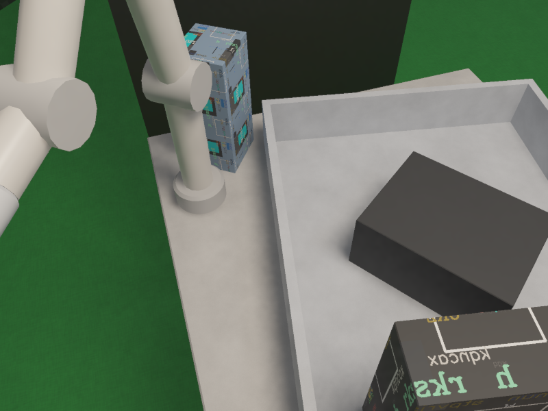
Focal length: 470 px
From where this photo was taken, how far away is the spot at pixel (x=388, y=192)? 547 mm
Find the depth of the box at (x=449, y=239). 503 mm
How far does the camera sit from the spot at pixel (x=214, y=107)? 604 mm
